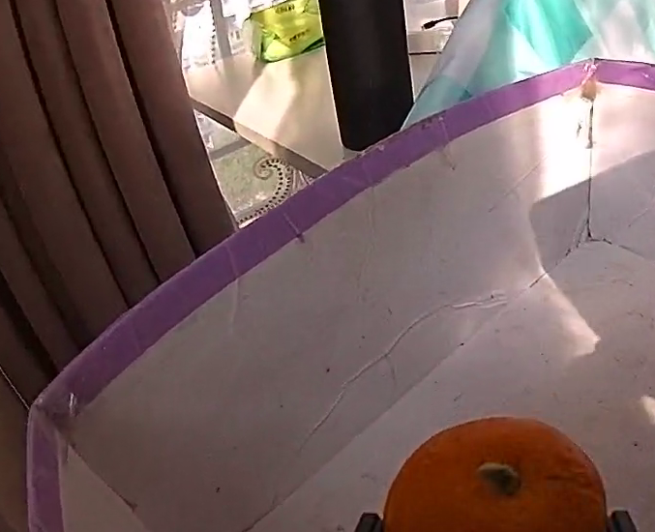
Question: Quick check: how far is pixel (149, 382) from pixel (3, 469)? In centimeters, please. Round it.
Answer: 45 centimeters.

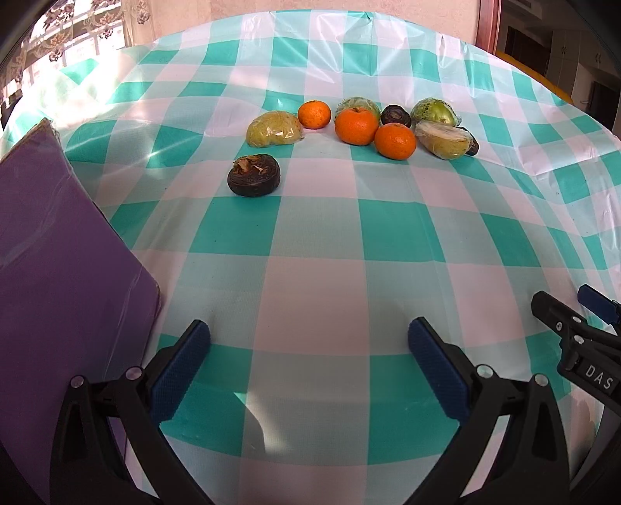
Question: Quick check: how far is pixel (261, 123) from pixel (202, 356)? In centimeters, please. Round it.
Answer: 22 centimeters.

